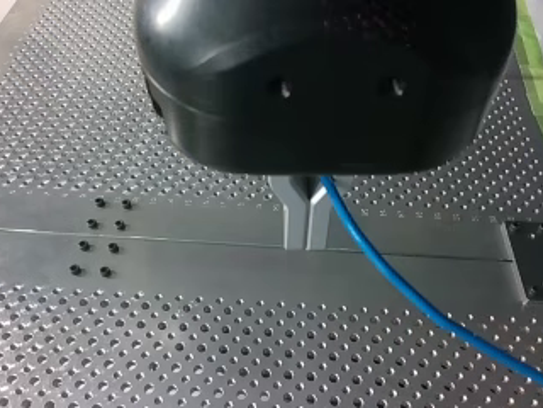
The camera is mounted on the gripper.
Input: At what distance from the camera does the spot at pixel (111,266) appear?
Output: approximately 20.6 in
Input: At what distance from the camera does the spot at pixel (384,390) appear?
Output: approximately 17.5 in
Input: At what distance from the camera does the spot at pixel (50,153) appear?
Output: approximately 24.7 in
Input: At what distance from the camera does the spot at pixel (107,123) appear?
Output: approximately 26.3 in
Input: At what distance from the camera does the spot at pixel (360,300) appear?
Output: approximately 19.8 in
